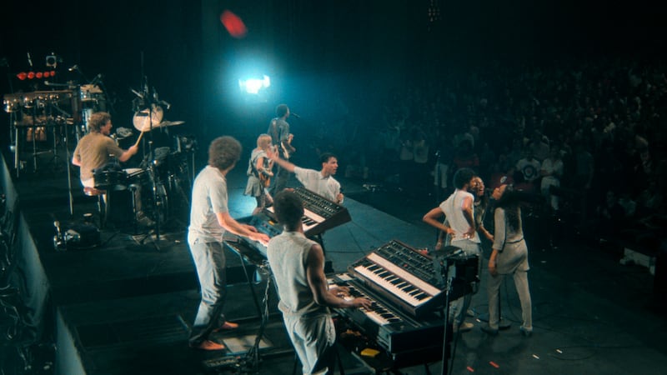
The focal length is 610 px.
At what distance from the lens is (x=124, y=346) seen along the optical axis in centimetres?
525

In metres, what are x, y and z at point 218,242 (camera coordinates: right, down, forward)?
(-0.92, 0.44, 4.89)

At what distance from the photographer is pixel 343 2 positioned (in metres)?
18.7

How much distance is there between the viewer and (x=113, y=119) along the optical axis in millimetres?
14297

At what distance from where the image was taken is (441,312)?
4102mm

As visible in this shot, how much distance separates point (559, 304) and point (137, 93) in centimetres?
563

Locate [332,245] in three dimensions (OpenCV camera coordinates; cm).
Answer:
(-2, 76, 799)

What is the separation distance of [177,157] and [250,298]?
11.3 ft

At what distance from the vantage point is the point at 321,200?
5.62 m

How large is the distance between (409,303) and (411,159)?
930 cm

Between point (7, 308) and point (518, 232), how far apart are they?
21.3ft

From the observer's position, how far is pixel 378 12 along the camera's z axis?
19.1 metres

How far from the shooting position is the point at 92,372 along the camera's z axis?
470 cm

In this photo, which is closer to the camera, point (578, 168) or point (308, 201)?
point (308, 201)

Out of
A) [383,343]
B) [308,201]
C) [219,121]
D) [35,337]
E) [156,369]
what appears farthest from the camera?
[219,121]

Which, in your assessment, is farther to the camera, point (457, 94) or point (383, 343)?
point (457, 94)

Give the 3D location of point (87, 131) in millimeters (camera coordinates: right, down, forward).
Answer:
(-4042, -923, 10008)

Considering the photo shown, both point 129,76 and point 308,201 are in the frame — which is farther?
point 129,76

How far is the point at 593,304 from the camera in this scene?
6660 millimetres

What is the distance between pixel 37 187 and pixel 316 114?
9412 millimetres

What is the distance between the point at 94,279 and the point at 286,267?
12.2ft

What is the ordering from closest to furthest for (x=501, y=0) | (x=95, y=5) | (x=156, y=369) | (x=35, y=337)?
(x=156, y=369)
(x=35, y=337)
(x=95, y=5)
(x=501, y=0)

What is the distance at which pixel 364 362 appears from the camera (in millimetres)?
3904
